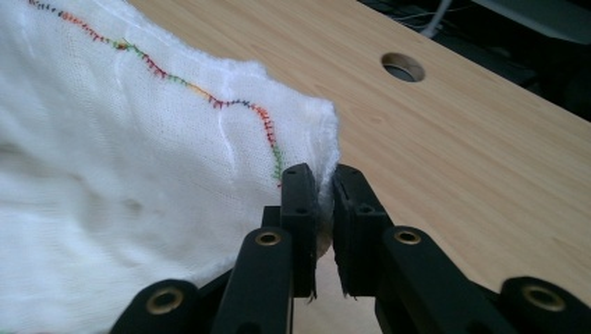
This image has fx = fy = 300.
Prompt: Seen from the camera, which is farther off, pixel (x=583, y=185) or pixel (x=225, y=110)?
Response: pixel (x=583, y=185)

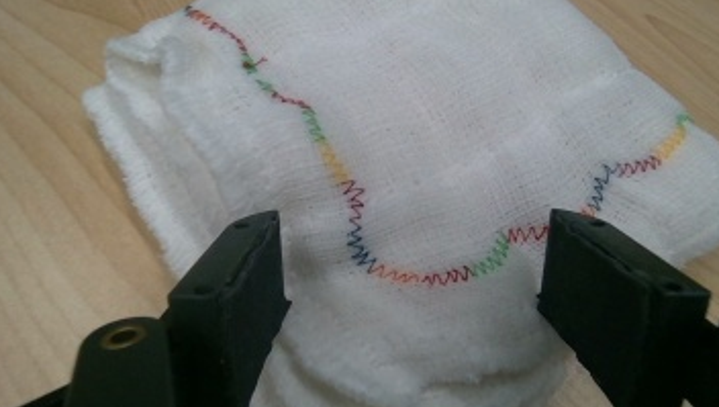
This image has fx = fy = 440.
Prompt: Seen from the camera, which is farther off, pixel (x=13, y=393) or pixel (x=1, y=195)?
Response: pixel (x=1, y=195)

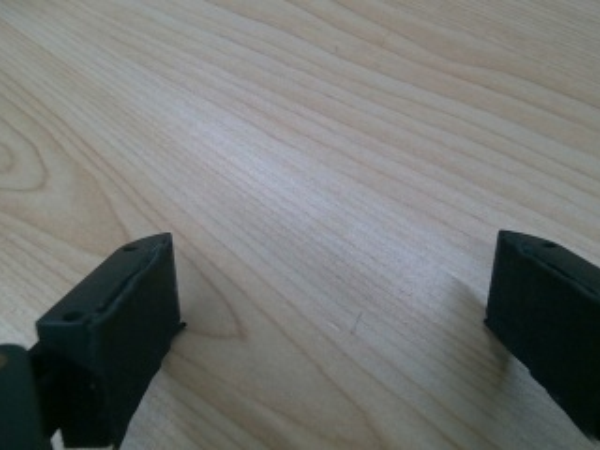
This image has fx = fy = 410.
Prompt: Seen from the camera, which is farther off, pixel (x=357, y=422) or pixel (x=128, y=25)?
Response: pixel (x=128, y=25)

